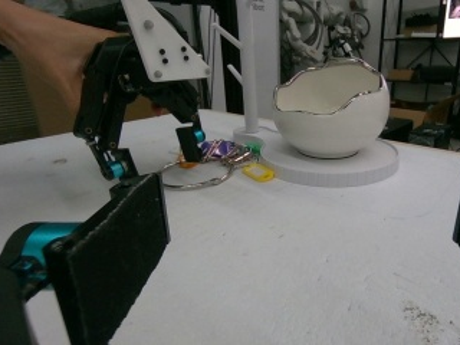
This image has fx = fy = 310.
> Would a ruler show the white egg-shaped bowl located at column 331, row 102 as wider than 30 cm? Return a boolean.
false
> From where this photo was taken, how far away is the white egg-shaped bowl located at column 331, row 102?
approx. 40.3 cm
